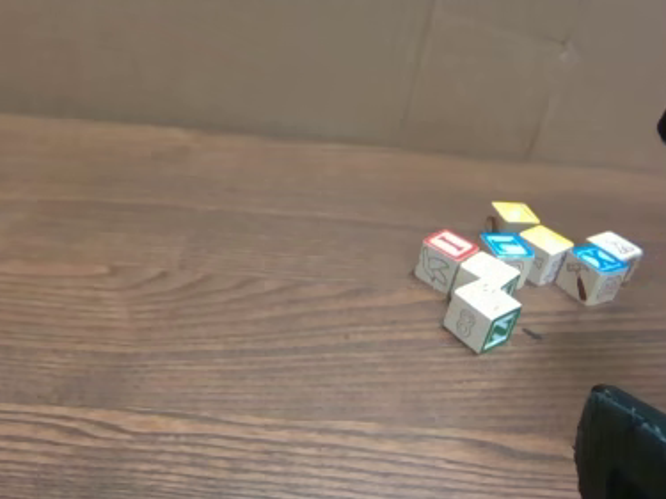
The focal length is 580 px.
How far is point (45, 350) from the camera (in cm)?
32.5
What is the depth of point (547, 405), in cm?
32.6
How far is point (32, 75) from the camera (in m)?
0.610
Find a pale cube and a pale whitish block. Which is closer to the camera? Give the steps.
Pale cube: pixel (590, 279), depth ≈ 40.8 cm
Pale whitish block: pixel (483, 311), depth ≈ 34.9 cm
Comparison: 34.9 < 40.8
Answer: pale whitish block
